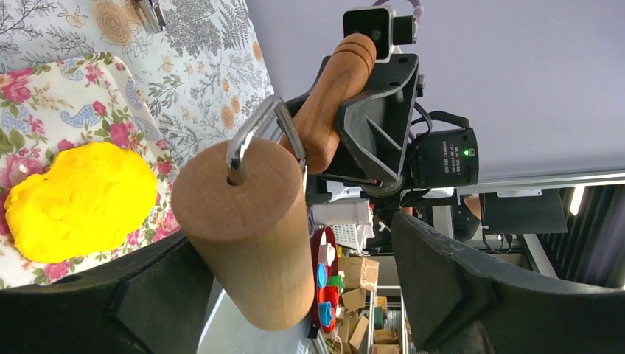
If the image is covered over from the bottom upward, is the dough hidden before the wooden handle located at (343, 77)?
A: no
B: yes
B: yes
If this photo were flipped left-to-right, would the dough be to the left or right of the wooden handle?
A: right
B: left
A: right
If each object's y is its pixel distance from the top edge of the image, which is nearer zero, the wooden handle or the dough?
A: the wooden handle
B: the dough
A: the wooden handle
Measuring horizontal pixel position from the image's left edge, is the wooden handle farther from that edge than the dough?
A: yes
B: no
A: yes
Which side of the frame, left or right, holds the tray located at (72, 103)?
A: left
B: right
A: left
